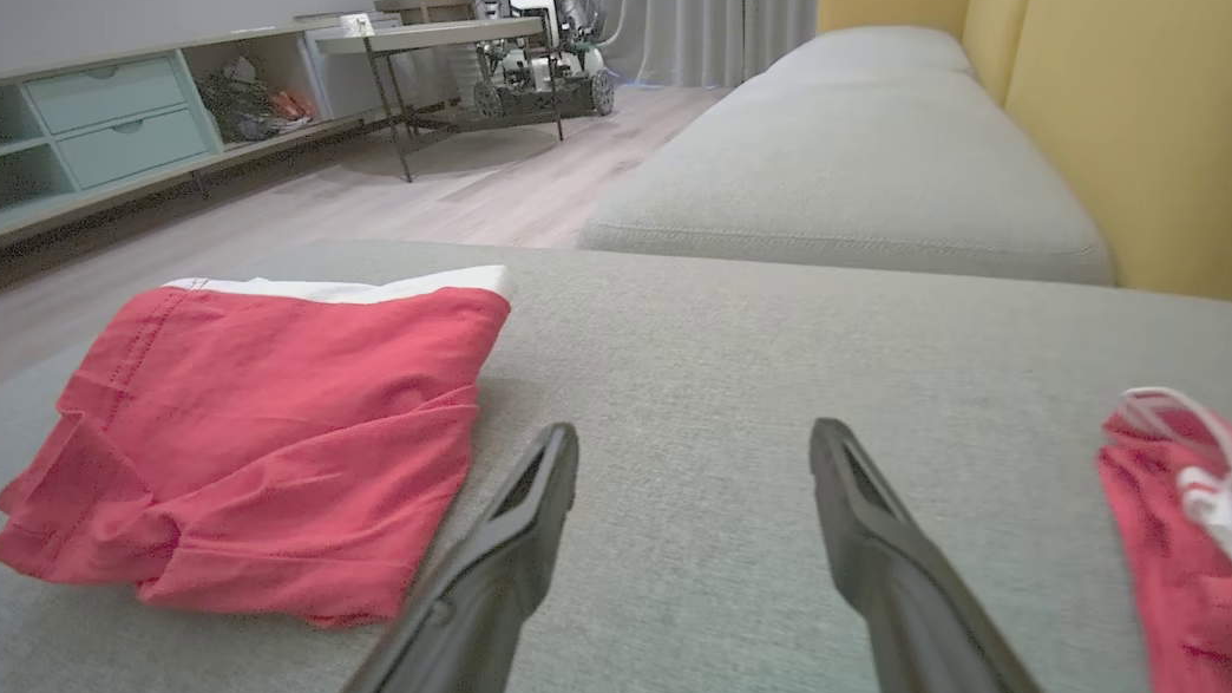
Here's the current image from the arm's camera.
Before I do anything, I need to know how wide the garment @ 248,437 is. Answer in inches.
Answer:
6.3
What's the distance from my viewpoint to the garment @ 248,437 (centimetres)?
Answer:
22.2
